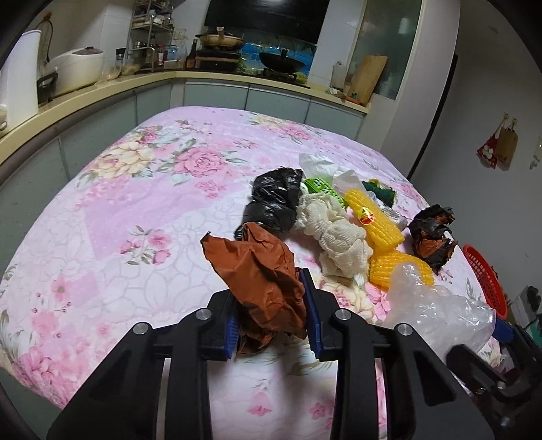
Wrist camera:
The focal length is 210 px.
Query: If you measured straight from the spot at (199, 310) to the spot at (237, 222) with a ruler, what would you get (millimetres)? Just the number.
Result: 130
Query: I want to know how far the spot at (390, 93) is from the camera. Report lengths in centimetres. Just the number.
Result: 87.1
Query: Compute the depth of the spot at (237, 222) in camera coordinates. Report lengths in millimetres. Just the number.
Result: 202
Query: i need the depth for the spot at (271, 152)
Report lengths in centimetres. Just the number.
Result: 34.5
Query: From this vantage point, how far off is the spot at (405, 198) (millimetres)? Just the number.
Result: 336
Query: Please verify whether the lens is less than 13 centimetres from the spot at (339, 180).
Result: no
